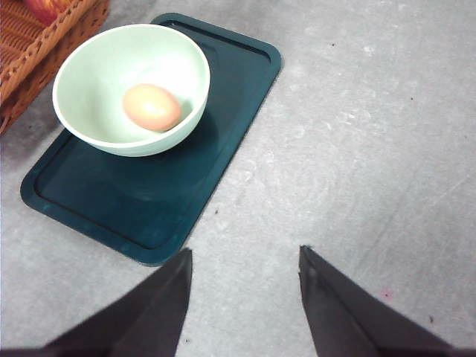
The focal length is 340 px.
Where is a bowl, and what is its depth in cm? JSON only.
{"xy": [123, 57], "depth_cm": 32.4}
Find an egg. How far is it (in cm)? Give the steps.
Position in the image: (149, 104)
Edges: (122, 97), (179, 116)
Span in the image = sqrt((179 - 122)**2 + (116 - 97)**2) = 60 px
Actual span ~ 5.5 cm
Depth = focal length * actual span / span in the image = 340 * 5.5 / 60 = 31.2 cm
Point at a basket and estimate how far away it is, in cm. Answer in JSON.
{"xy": [35, 48], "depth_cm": 30.7}
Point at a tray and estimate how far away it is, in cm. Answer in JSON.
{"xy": [137, 204], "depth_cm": 30.7}
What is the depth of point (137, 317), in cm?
7.8
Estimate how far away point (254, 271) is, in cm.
28.6
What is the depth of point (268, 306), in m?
0.275
